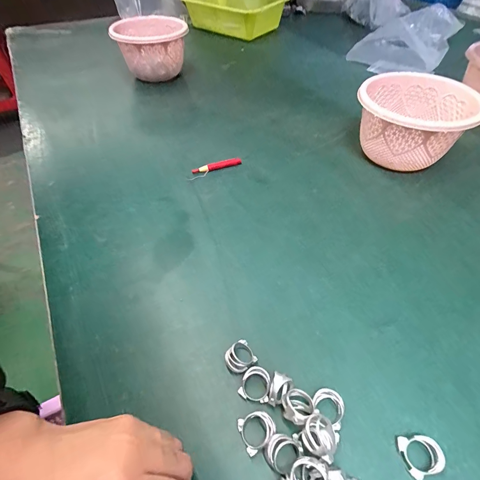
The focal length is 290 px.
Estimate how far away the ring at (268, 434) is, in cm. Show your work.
Edges: (239, 418), (256, 454)
Physical span across the line of sight ≈ 2.9 cm
Apparent span = √((256 − 239)² + (454 − 418)²) = 40 px
Depth = focal length × physical span ÷ apparent span = 290 × 2.9 ÷ 40 = 21.0 cm
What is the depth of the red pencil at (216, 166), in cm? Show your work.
Edges: (191, 172), (241, 160)
Physical span across the line of sight ≈ 7.5 cm
Apparent span = √((241 − 191)² + (172 − 160)²) = 51 px
Depth = focal length × physical span ÷ apparent span = 290 × 7.5 ÷ 51 = 42.6 cm
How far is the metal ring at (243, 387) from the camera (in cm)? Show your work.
Edges: (254, 365), (254, 402)
Physical span across the line of sight ≈ 2.9 cm
Apparent span = 402 − 365 = 37 px
Depth = focal length × physical span ÷ apparent span = 290 × 2.9 ÷ 37 = 22.7 cm
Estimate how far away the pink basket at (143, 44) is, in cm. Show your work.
Edges: (108, 31), (188, 31)
Physical span across the line of sight ≈ 17.2 cm
Apparent span = 188 − 108 = 80 px
Depth = focal length × physical span ÷ apparent span = 290 × 17.2 ÷ 80 = 62.4 cm
